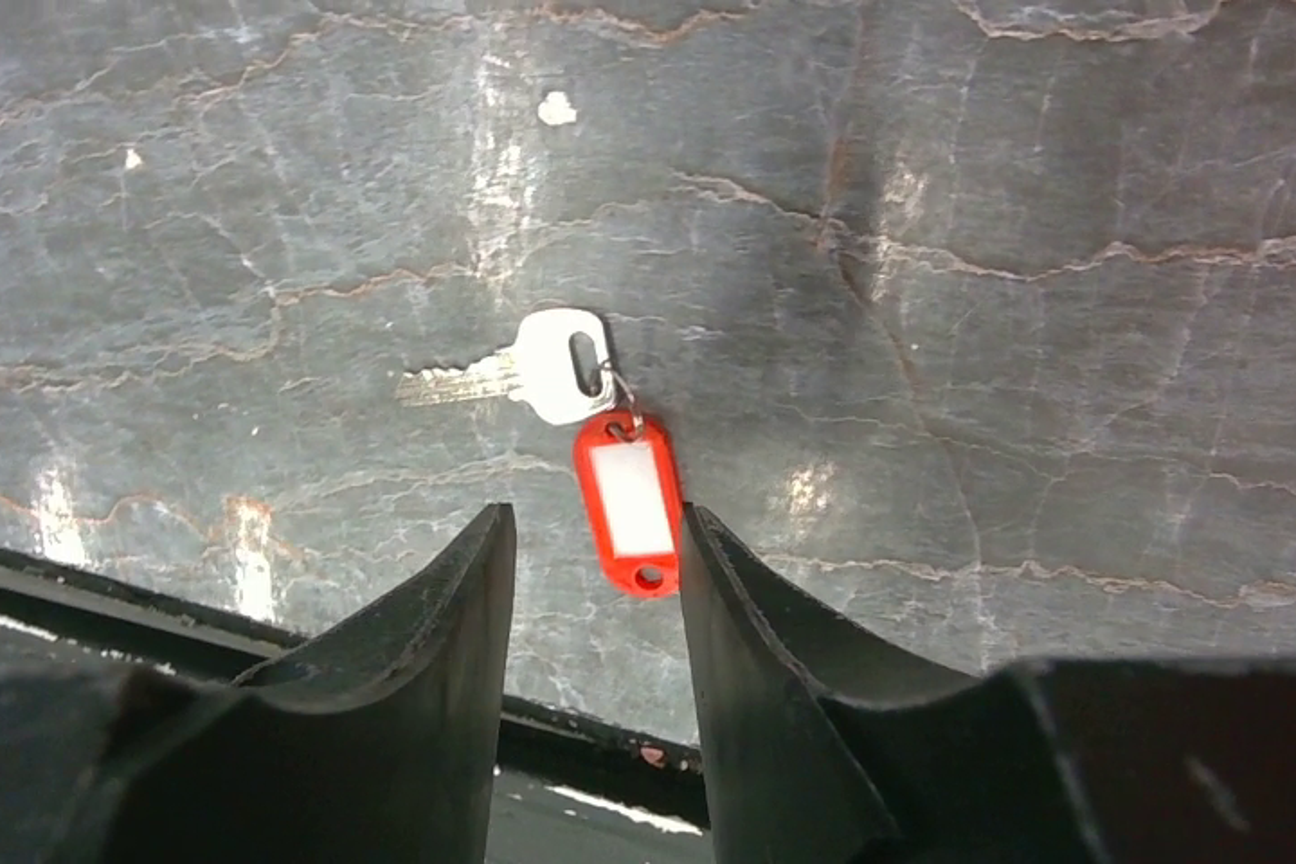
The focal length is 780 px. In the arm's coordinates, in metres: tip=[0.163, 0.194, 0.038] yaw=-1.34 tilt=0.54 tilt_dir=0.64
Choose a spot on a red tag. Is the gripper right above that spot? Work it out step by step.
Red tag: pixel (629, 477)
Going straight down, the gripper lands at: (624, 469)
Offset right in the picture ≈ 0.001 m
Offset up in the picture ≈ -0.002 m
Picture right, in the arm's axes = (cos(yaw), sin(yaw)) = (cos(-1.34), sin(-1.34)) = (0.229, -0.973)
Picture up, in the arm's axes = (-sin(yaw), cos(yaw)) = (0.973, 0.229)
Move = offset right × picture right + offset up × picture up = 0.001 × (0.229, -0.973) + (-0.002) × (0.973, 0.229) = (-0.002, -0.001) m
Goal = tip + move = (0.163, 0.194) + (-0.002, -0.001) = (0.161, 0.193) m
Length of the move = √((-0.002)² + (-0.001)²) = 0.002 m
Lined up (within 0.02 m)? 0.002 < 0.02, so yes
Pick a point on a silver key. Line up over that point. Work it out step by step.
Silver key: pixel (528, 373)
Going straight down, the gripper lands at: (624, 469)
Offset right in the picture ≈ -0.022 m
Offset up in the picture ≈ 0.020 m
Picture right, in the arm's axes = (cos(yaw), sin(yaw)) = (cos(-1.34), sin(-1.34)) = (0.229, -0.973)
Picture up, in the arm's axes = (-sin(yaw), cos(yaw)) = (0.973, 0.229)
Move = offset right × picture right + offset up × picture up = -0.022 × (0.229, -0.973) + 0.020 × (0.973, 0.229) = (0.014, 0.026) m
Goal = tip + move = (0.163, 0.194) + (0.014, 0.026) = (0.177, 0.220) m
Length of the move = √(0.014² + 0.026²) = 0.030 m
Already lined up (within 0.02 m)? 0.030 ≥ 0.02, so no
